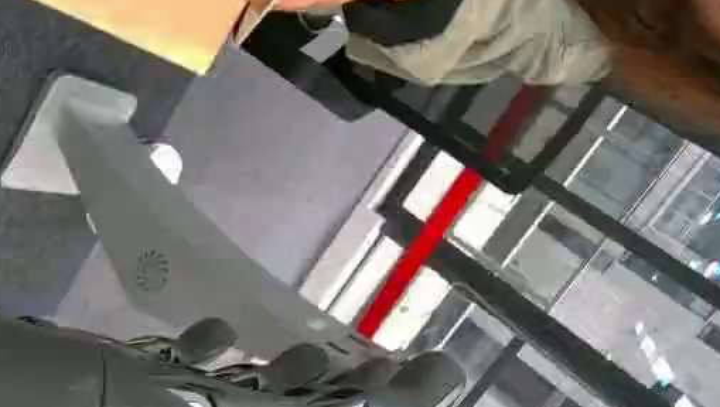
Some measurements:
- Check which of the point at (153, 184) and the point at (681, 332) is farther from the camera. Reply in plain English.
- Of the pair the point at (153, 184) and the point at (681, 332), the one farther out is the point at (681, 332).
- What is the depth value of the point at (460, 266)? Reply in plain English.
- Along the camera's viewing axis, the point at (460, 266) is 11 feet out.
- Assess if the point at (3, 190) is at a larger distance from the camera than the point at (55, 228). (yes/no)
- no
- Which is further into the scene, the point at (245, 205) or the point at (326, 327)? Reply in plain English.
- Comparing the point at (326, 327) and the point at (245, 205), the more distant object is the point at (245, 205).
